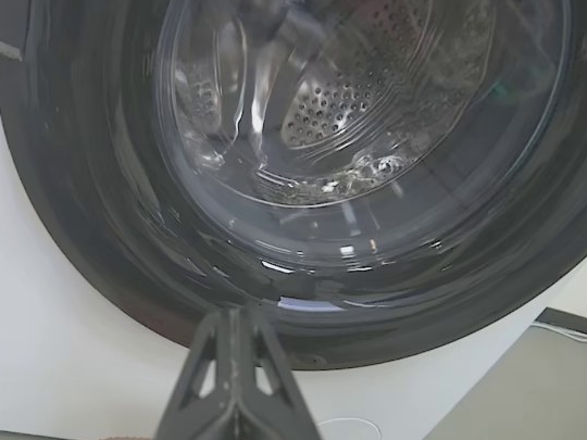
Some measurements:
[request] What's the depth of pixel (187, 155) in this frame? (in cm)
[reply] 41.4cm from the camera.
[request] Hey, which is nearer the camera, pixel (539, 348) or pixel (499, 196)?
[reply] Pixel (499, 196) is the nearer one.
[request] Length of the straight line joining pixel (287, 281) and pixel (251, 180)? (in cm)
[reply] Around 9.3cm, point to point.
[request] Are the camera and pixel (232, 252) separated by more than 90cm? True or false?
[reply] false
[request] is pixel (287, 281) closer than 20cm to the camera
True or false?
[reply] false
